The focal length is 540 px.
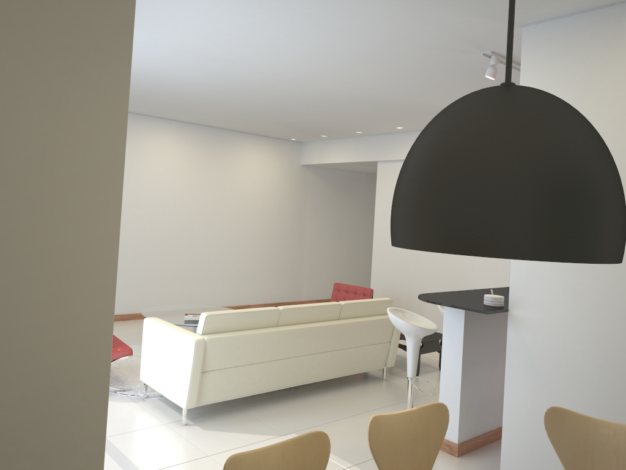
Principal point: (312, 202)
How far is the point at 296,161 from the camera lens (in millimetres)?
10487

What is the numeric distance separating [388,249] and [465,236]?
7714mm

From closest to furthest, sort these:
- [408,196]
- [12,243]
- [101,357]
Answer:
[408,196] < [12,243] < [101,357]

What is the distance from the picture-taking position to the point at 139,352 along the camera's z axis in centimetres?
653

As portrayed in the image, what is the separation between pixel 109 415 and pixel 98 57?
3.40m

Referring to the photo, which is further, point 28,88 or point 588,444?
point 588,444

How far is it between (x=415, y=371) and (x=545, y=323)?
1.38m

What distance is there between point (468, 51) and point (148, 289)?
6.23 meters

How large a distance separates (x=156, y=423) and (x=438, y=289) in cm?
485

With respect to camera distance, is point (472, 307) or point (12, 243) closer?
point (12, 243)

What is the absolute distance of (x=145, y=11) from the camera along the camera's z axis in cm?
398

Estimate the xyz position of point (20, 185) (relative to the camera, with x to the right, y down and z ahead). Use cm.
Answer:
(-113, -7, 209)

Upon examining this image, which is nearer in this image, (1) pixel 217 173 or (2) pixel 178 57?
(2) pixel 178 57

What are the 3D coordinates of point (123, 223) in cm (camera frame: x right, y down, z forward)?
(-289, 32, 828)

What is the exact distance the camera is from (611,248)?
4.04 ft

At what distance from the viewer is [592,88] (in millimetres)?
3416

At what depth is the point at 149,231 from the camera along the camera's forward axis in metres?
8.55

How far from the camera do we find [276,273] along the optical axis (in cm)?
1021

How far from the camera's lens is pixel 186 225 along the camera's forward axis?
8.97 meters

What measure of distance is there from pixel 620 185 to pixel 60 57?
2.03m

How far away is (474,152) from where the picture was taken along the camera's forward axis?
1.25 meters

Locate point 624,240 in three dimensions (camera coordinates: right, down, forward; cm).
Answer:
(74, 9, 129)

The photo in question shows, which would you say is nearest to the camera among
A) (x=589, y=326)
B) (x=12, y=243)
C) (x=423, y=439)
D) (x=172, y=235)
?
(x=12, y=243)
